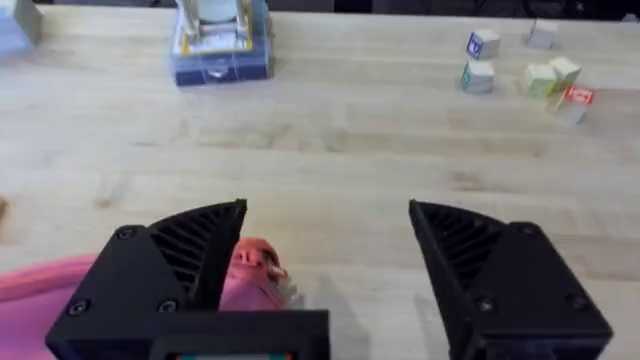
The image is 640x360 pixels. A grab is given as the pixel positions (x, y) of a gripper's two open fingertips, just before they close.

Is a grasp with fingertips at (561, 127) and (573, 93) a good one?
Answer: Yes

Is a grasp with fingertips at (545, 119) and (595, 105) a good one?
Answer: Yes

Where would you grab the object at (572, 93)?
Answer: [[549, 101], [589, 117]]

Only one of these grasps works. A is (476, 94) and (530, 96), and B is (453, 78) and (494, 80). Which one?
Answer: B

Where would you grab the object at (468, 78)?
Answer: [[451, 76], [498, 91]]

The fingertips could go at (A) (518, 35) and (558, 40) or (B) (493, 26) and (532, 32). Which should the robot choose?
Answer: A

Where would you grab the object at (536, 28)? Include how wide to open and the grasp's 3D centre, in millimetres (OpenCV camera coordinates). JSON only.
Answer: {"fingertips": [[519, 34], [557, 40]], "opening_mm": 54, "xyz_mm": [327, -210, 558]}

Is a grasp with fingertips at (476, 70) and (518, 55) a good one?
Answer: No

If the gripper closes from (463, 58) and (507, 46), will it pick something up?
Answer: Yes

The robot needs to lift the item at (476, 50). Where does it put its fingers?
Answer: [[460, 43], [504, 54]]

